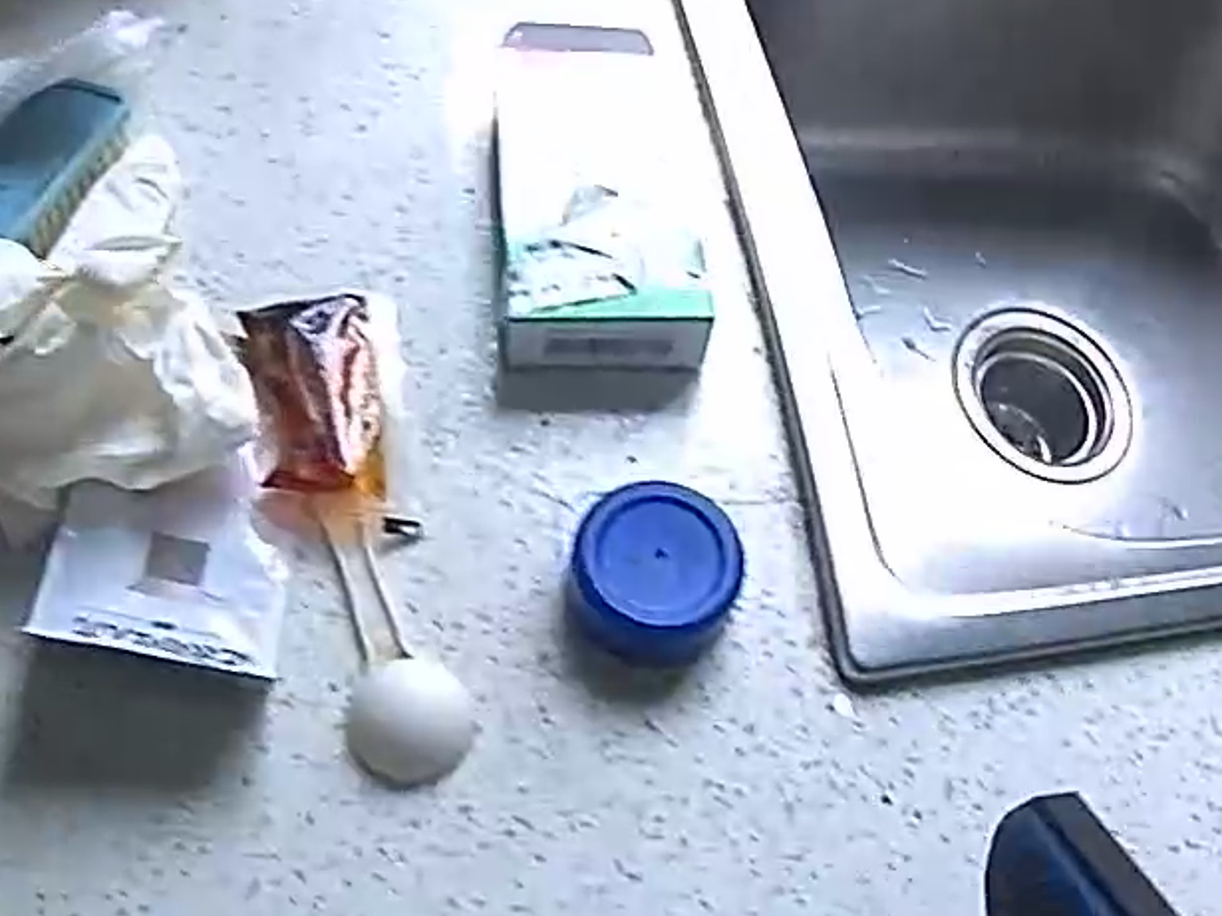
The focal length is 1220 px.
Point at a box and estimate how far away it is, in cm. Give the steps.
Pixel: (603, 259)
Edge pixels: (498, 199), (694, 192)
Size in pixels = sqrt((694 - 498)^2 + (199 - 192)^2) = 196 px
Real size ≈ 5.7 cm
Depth = focal length * real size / size in pixels = 1220 * 5.7 / 196 = 35.5 cm
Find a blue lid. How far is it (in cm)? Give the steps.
Pixel: (658, 553)
Edge pixels: (620, 656), (687, 488)
Size in pixels = sqrt((687 - 620)^2 + (656 - 488)^2) = 181 px
Real size ≈ 4.5 cm
Depth = focal length * real size / size in pixels = 1220 * 4.5 / 181 = 30.3 cm
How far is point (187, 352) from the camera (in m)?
0.295
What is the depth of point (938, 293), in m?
0.603
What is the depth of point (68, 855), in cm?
26.4
